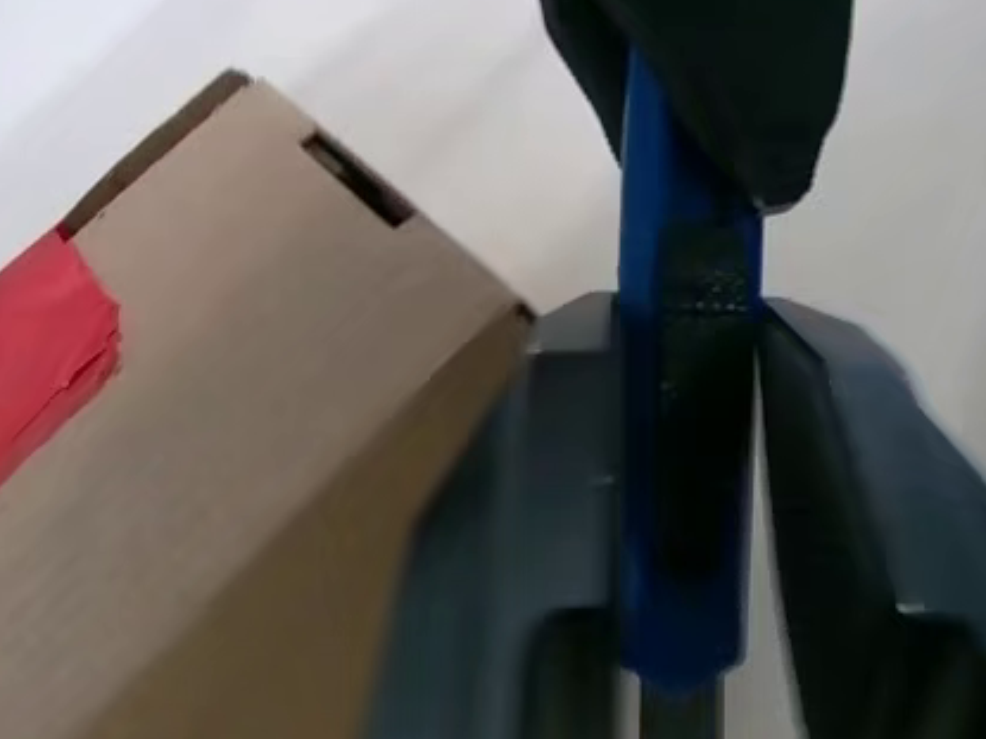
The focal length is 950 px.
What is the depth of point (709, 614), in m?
0.10
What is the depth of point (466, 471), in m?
0.07
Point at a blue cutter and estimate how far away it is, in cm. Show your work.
Pixel: (666, 409)
Endpoints: (690, 146), (690, 687)
Size in pixels = 687 - 146 = 541 px
Actual size ~ 5.5 cm
Depth = focal length * actual size / size in pixels = 950 * 5.5 / 541 = 9.7 cm
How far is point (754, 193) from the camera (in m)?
0.10
